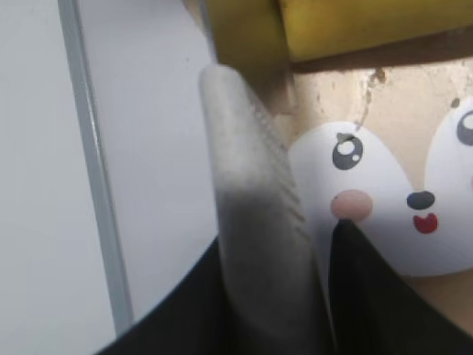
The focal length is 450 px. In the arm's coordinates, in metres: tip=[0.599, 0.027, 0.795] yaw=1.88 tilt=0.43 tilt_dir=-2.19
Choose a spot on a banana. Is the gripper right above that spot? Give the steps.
Banana: at (395, 2)
Where the gripper would land: (290, 262)
Offset right in the image ~ 0.026 m
Offset up in the image ~ 0.066 m
Image right, in the arm's axes = (cos(yaw), sin(yaw)) = (cos(1.88), sin(1.88)) = (-0.304, 0.953)
Image up, in the arm's axes = (-sin(yaw), cos(yaw)) = (-0.953, -0.304)
Move = offset right * image right + offset up * image up = 0.026 * (-0.304, 0.953) + 0.066 * (-0.953, -0.304) = (-0.071, 0.005) m
New position = tip + move = (0.599, 0.027) + (-0.071, 0.005) = (0.528, 0.032) m
Length of the move = sqrt((-0.071)**2 + 0.005**2) = 0.071 m
Lined up (within 0.02 m)? 0.071 >= 0.02, so no
